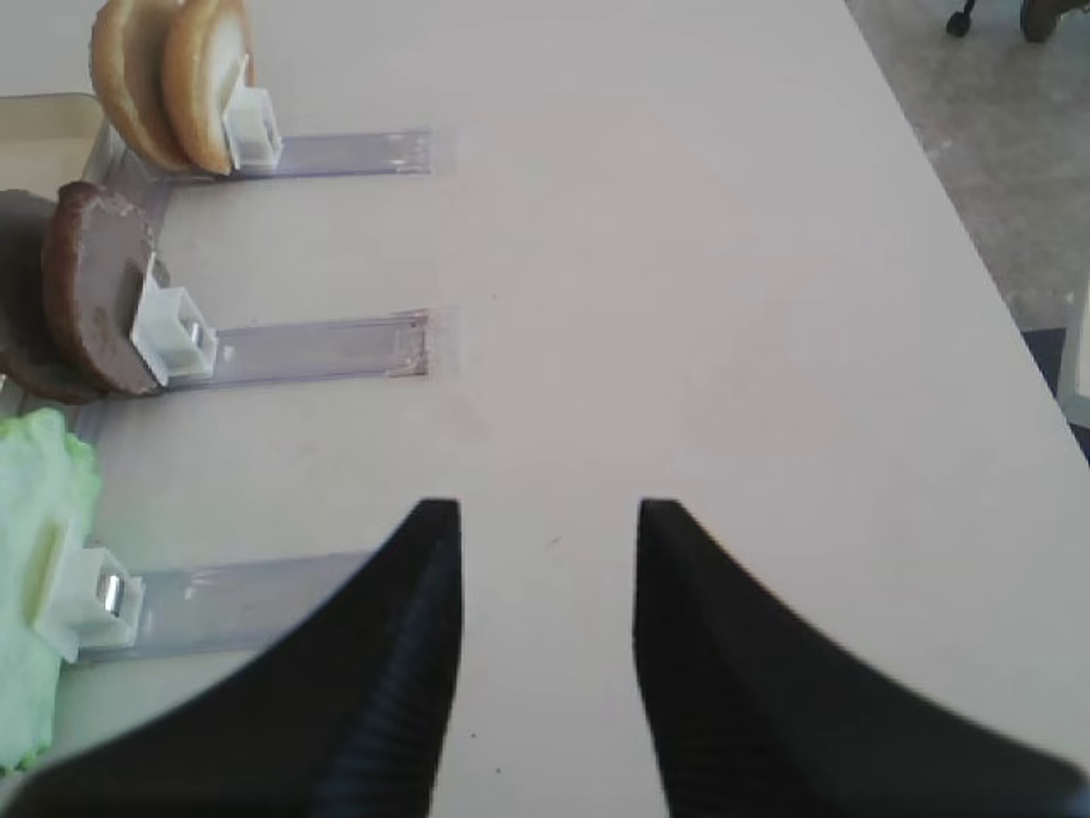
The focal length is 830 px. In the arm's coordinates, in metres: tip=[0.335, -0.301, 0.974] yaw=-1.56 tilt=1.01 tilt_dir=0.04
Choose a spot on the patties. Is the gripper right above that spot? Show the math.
Patties: at (86, 290)
Going straight down, the gripper lands: below the picture
Gap right in the picture ≈ -0.183 m
Gap up in the picture ≈ 0.177 m
Picture right, in the arm's axes = (cos(yaw), sin(yaw)) = (cos(-1.56), sin(-1.56)) = (0.011, -1.000)
Picture up, in the arm's axes = (-sin(yaw), cos(yaw)) = (1.000, 0.011)
Move = gap right · picture right + gap up · picture up = -0.183 · (0.011, -1.000) + 0.177 · (1.000, 0.011) = (0.175, 0.185) m
Target = tip + move = (0.335, -0.301) + (0.175, 0.185) = (0.510, -0.116) m
Length of the move = √(0.175² + 0.185²) = 0.255 m
Lined up (within 0.02 m)? 0.255 ≥ 0.02, so no
